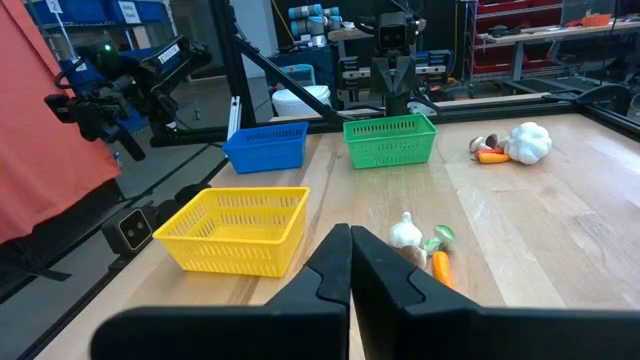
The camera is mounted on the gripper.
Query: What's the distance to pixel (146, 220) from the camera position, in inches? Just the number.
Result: 17.3
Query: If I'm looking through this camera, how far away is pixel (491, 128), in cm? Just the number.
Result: 65.2
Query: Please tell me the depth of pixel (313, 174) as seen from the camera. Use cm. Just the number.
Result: 57.1
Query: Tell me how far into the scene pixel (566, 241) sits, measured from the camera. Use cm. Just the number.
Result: 33.6
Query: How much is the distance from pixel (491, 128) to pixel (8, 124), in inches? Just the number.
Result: 93.4
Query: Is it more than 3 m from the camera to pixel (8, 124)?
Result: No
